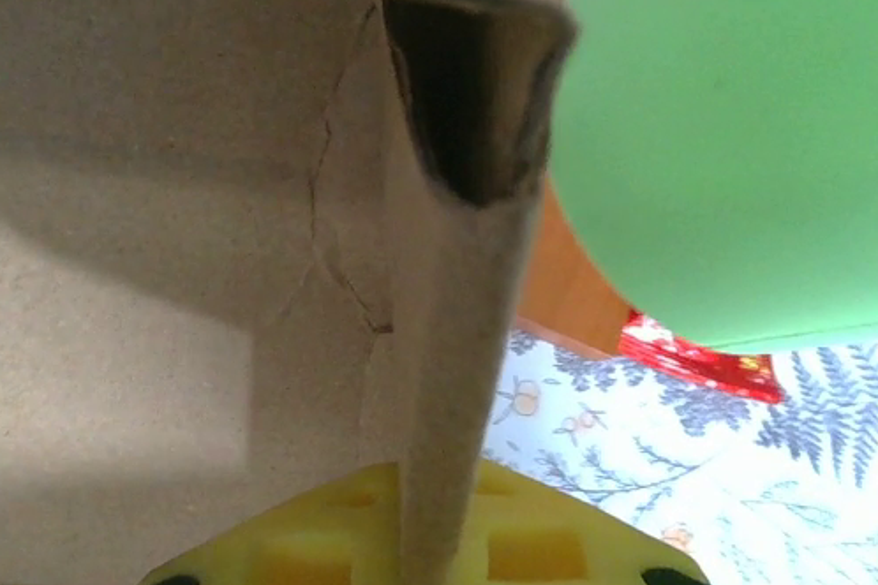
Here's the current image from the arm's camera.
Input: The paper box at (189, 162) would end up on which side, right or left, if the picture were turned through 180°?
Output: Right
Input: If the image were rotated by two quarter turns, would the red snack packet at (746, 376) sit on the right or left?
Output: Left
